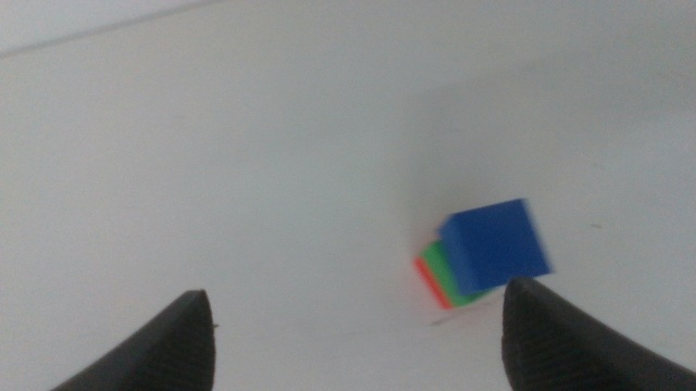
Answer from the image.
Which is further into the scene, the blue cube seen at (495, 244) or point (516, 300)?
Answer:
Farther: the blue cube seen at (495, 244)
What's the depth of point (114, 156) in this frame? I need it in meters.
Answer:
The depth is 0.481 meters.
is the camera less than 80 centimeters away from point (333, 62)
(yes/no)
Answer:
Yes
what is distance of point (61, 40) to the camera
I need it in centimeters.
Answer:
I'd estimate 50.5 centimeters.
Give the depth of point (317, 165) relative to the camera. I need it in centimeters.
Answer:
About 47.5 centimeters.
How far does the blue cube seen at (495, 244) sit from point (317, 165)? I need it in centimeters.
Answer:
Around 21.0 centimeters.
